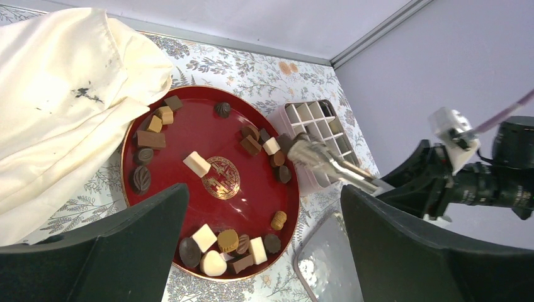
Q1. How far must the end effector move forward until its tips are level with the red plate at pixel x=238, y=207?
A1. 5.0 in

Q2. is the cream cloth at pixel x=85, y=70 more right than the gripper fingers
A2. no

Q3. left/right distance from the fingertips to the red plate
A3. left by 1.8 in

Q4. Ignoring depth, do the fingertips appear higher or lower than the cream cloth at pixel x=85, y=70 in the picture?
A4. lower

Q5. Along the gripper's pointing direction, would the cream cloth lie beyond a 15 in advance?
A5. no

